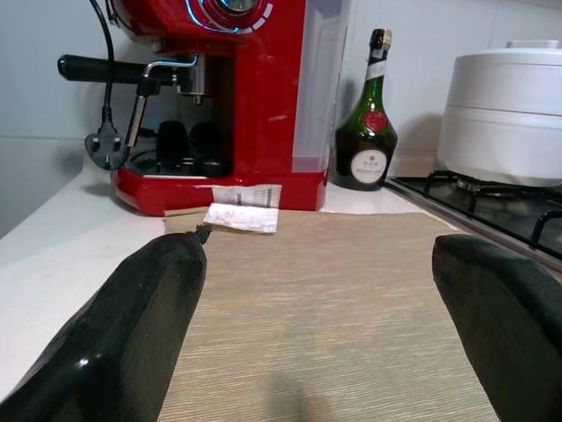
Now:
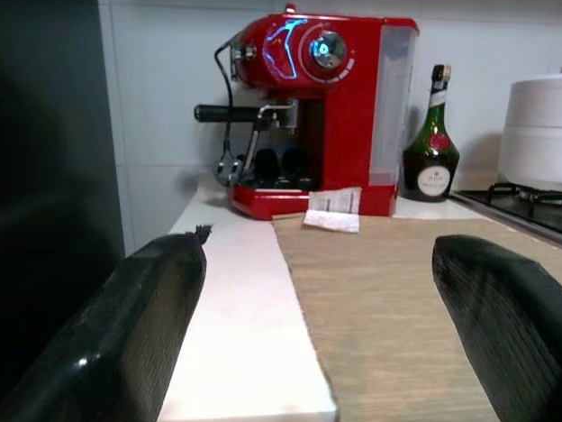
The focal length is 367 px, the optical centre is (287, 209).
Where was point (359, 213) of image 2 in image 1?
[279, 206]
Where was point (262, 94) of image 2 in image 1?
[155, 46]
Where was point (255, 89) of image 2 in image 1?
[144, 39]
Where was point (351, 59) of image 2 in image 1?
[269, 4]
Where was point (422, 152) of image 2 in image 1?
[357, 133]
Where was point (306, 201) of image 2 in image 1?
[211, 192]
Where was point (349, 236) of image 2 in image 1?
[263, 240]
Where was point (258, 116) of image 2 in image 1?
[144, 76]
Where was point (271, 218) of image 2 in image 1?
[163, 214]
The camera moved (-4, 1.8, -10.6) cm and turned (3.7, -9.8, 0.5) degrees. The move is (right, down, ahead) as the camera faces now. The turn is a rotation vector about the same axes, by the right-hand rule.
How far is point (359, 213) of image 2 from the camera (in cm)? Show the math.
Same point in image 1: (279, 206)
Lens distortion: small
Corrected for the turn = (279, 206) rotated by (-3.7, 9.8, -0.5) degrees = (342, 230)
Parallax in x = 342 − 359 = -17 px
Pixels from centre = 342 − 287 = 55 px
Depth = (focal length × move right − pixels from centre × move ahead) ÷ parallax = (367 × (-4) − 55 × (-10.6)) ÷ (-17) = (-1468 − (-583)) ÷ (-17) = -885 ÷ (-17) = 52.1 cm
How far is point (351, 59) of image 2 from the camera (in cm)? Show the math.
Same point in image 1: (269, 4)
Lens distortion: small
Corrected for the turn = (269, 4) rotated by (-3.7, 9.8, -0.5) degrees = (330, 33)
Parallax in y = 33 − 59 = -26 px
Pixels from centre = 33 − 209 = -176 px
Depth = (focal length × move down − pixels from centre × move ahead) ÷ parallax = (367 × 1.8 − (-176) × (-10.6)) ÷ (-26) = (660.6 − 1865.6) ÷ (-26) = -1205 ÷ (-26) = 46.3 cm
